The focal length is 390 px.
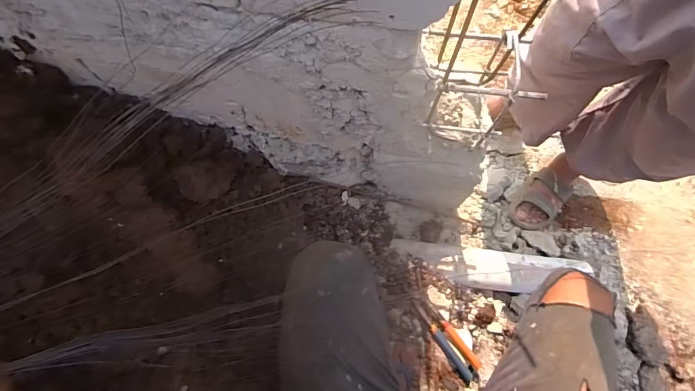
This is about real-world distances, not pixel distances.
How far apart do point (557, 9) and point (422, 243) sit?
508 mm

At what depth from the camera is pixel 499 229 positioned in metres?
1.025

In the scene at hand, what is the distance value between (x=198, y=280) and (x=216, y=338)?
93 mm

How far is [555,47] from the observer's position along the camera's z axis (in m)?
0.625

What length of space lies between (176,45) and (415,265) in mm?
590

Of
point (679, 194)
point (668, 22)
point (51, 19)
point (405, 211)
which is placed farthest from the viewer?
point (679, 194)

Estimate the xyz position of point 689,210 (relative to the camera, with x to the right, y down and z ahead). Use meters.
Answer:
(0.914, 0.040, 0.992)

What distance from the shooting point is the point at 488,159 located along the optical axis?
1.169 m

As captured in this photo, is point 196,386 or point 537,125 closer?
point 196,386

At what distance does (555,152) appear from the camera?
113.9cm

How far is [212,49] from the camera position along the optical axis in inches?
19.89

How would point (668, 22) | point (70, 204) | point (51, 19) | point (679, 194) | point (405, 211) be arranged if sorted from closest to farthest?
point (668, 22) < point (51, 19) < point (70, 204) < point (405, 211) < point (679, 194)

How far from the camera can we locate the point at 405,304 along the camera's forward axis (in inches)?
31.58

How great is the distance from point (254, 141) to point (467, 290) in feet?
1.801

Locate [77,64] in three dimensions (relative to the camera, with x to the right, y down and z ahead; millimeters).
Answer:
(-395, -192, 594)

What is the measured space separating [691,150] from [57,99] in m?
0.909

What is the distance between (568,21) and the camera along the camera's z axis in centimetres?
56.7

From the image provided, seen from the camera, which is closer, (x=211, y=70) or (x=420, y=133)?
(x=211, y=70)

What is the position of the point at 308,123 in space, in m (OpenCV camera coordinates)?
(-0.061, -0.116, 0.632)

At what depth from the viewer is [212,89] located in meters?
0.602

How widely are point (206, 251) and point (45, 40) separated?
1.182 ft

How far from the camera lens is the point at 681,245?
936 mm

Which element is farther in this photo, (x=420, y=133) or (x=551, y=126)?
(x=551, y=126)
